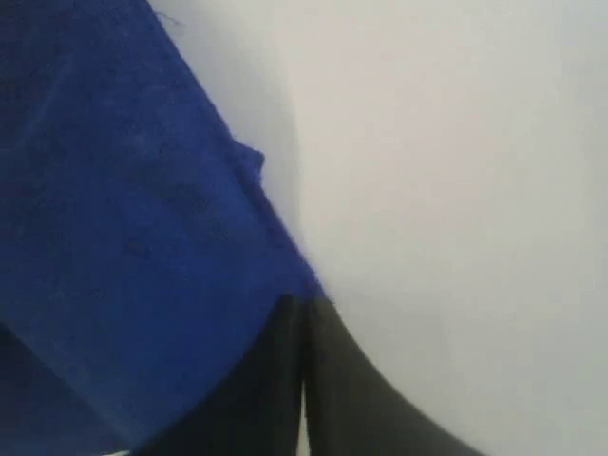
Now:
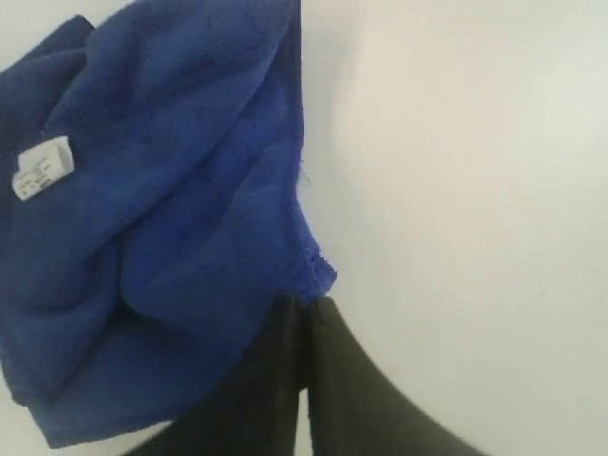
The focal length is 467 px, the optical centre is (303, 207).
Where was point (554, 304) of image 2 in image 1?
out of view
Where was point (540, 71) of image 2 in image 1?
out of view
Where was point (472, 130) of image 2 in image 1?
out of view
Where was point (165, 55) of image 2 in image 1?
out of view
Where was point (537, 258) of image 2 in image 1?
[580, 22]
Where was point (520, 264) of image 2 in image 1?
[553, 42]
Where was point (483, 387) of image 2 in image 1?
[538, 261]
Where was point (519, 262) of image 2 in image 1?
[550, 39]
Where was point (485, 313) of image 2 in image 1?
[514, 144]
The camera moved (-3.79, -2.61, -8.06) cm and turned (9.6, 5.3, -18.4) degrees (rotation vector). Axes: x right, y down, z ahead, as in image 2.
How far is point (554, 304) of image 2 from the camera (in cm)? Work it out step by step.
Same point in image 1: out of view, so can't triangulate
Estimated depth ~ 20.3 cm
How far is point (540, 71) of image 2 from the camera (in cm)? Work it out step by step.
Same point in image 1: out of view, so can't triangulate
Estimated depth ~ 22.8 cm
